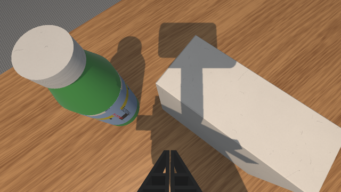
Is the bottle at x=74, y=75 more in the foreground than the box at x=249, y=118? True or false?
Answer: True.
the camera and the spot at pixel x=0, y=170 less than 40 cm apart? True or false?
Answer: True.
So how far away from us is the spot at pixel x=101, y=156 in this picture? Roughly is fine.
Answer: 20 cm.
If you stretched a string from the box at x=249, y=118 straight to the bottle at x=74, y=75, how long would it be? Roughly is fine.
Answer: 11 cm.
